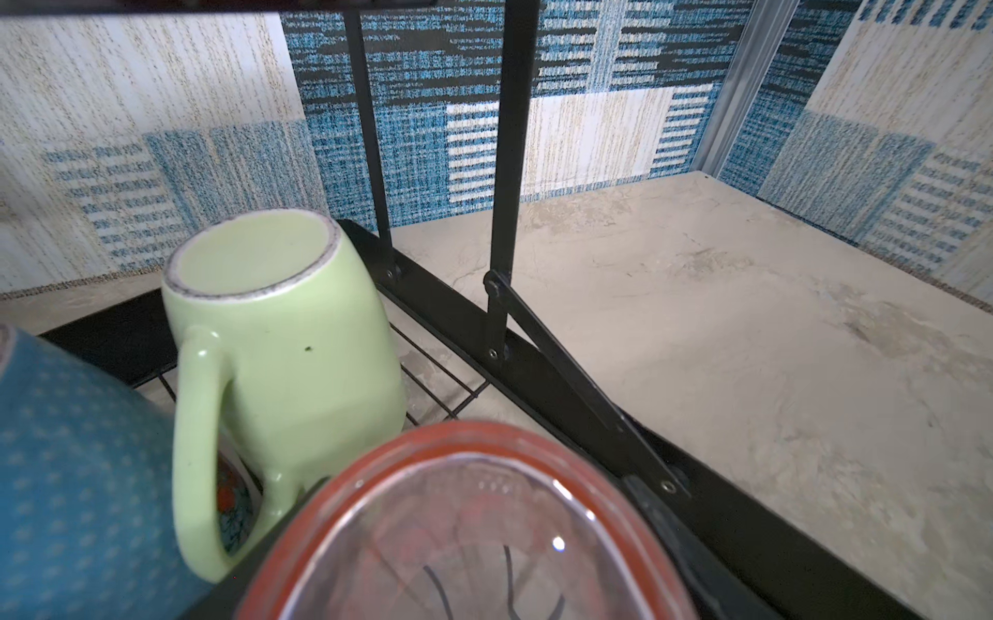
Relative to the gripper, the dish rack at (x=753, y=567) is on the right.
The arm brings its fingertips to the blue mug at (x=91, y=560) by translating the gripper 9.9 cm left, 0.8 cm down and 1.1 cm back.
Measured left/right from the fingertips, the pale-green mug at (x=274, y=306) sits 6.2 cm left.
Only counting the approach direction, the pale-green mug at (x=274, y=306) is forward of the fingertip plane by 3.1 cm.
Ignoring sideways offset, the dish rack is ahead of the fingertips along the gripper's axis by 1.8 cm.
